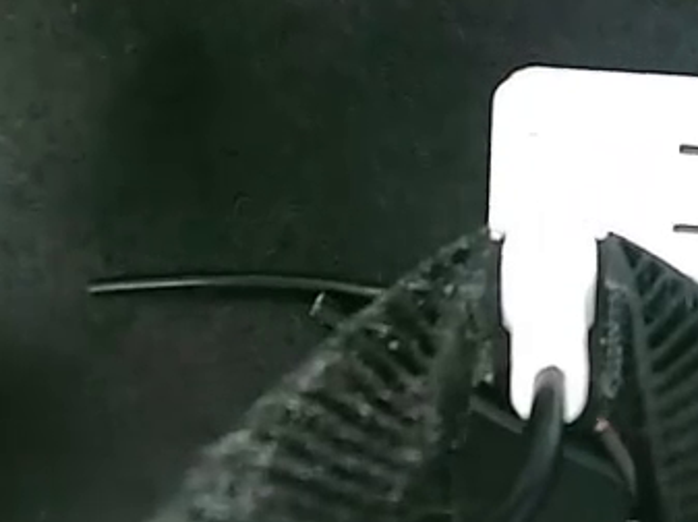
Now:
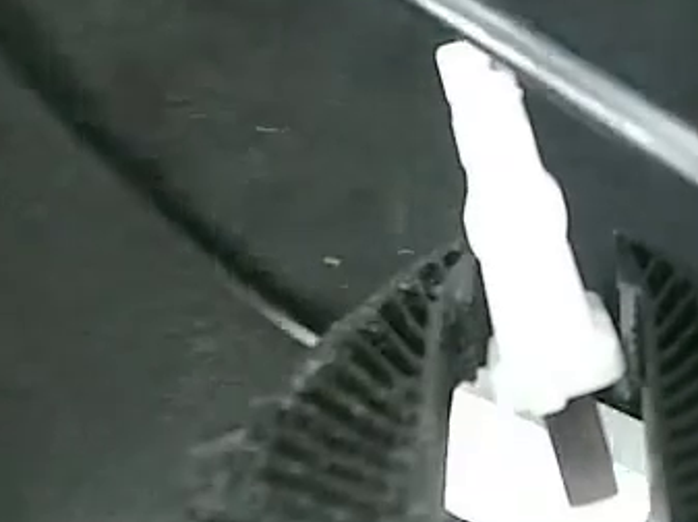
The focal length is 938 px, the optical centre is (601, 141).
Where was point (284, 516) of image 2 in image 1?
on the gripper
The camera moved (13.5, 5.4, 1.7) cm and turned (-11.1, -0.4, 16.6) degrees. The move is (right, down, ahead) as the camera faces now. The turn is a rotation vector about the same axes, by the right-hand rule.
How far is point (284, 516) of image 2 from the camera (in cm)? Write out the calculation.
Match in image 1: it moves with the camera, so can't triangulate
Estimated depth ≈ 8.2 cm
